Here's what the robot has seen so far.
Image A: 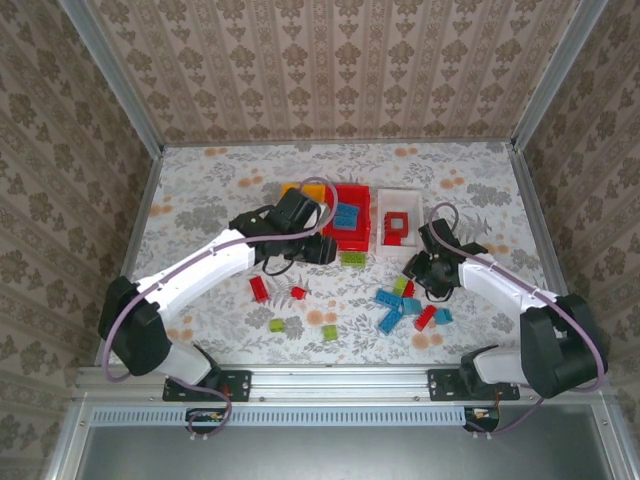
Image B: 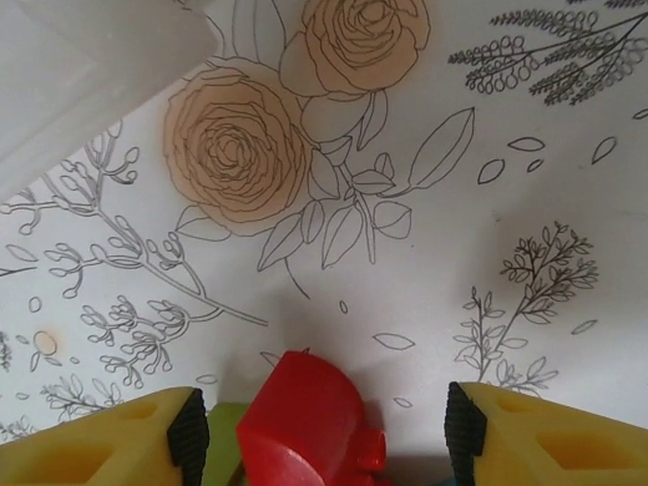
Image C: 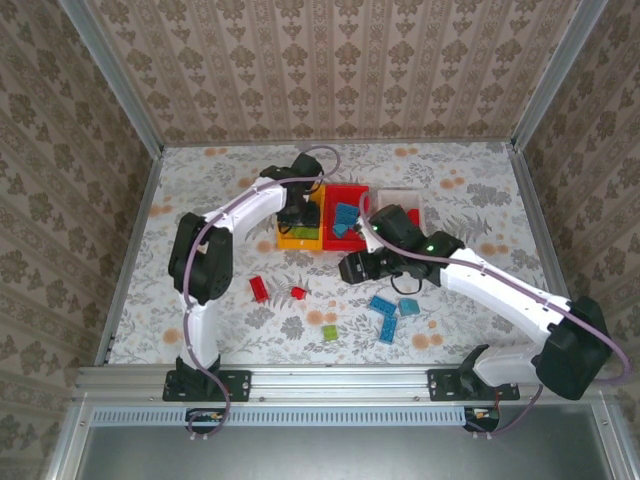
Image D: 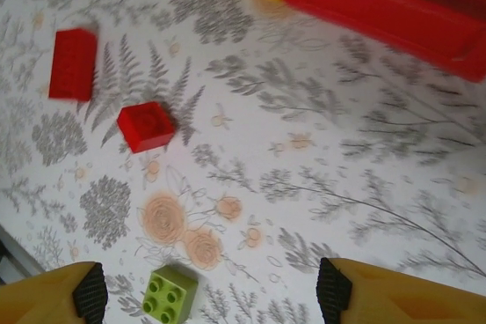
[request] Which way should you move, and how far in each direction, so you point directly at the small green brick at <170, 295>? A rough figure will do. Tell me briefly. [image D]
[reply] 3 cm left and 13 cm down, then it's aligned.
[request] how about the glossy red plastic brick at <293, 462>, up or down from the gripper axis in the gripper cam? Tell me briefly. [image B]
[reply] The answer is down.
